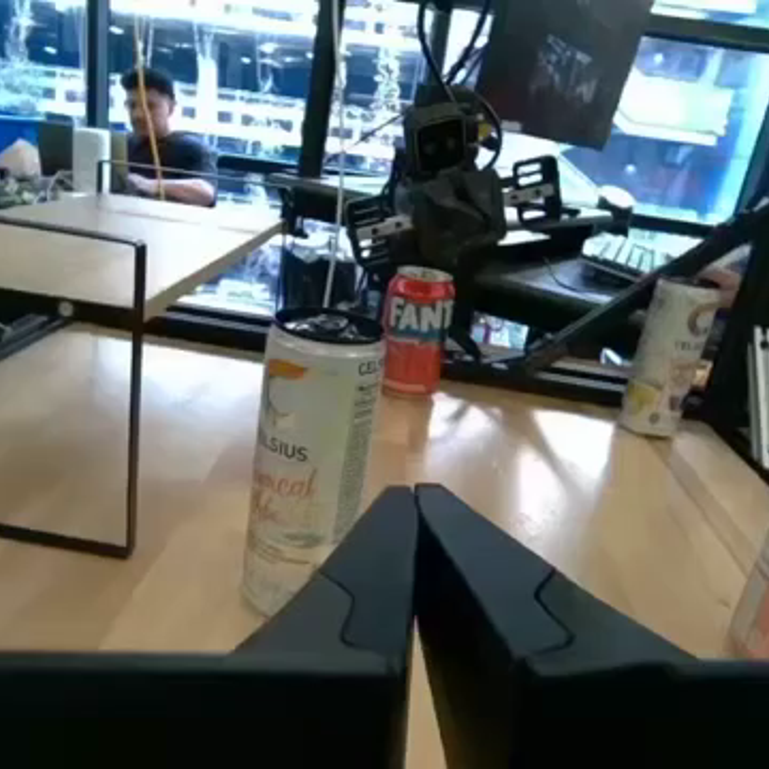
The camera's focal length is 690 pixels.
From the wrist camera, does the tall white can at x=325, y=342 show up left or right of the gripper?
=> left
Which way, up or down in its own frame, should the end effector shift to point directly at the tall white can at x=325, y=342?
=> down
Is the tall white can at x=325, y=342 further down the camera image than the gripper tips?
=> no
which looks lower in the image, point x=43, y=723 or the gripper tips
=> point x=43, y=723
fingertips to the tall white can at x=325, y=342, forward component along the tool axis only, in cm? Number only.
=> 19.7
